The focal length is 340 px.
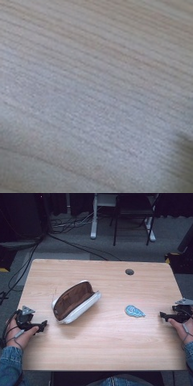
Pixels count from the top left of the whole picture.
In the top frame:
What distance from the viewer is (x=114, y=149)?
10.9cm

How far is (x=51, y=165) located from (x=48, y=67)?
0.118 ft

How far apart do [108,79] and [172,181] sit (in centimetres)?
3.9

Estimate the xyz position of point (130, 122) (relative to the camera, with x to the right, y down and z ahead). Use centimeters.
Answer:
(1.1, 0.9, 11.4)

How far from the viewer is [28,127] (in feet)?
0.355

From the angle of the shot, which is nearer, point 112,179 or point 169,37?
point 112,179

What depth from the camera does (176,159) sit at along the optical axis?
0.111m

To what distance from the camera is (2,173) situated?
0.101m

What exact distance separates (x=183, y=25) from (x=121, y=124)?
0.167 ft

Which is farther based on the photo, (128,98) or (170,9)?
(170,9)

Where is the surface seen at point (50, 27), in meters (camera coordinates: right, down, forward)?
(-0.018, -0.027, 0.128)

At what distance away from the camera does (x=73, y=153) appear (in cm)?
10.7

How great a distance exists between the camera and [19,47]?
0.122 metres

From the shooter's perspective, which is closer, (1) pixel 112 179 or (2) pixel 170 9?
(1) pixel 112 179

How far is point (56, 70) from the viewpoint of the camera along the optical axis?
4.71 inches

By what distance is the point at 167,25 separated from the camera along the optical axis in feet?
0.446

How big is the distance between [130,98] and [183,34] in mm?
36

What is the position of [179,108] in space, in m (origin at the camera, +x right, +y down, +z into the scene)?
(0.028, 0.004, 0.120)

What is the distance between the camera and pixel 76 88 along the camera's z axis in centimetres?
11.7

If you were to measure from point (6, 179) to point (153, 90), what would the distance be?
5.8cm
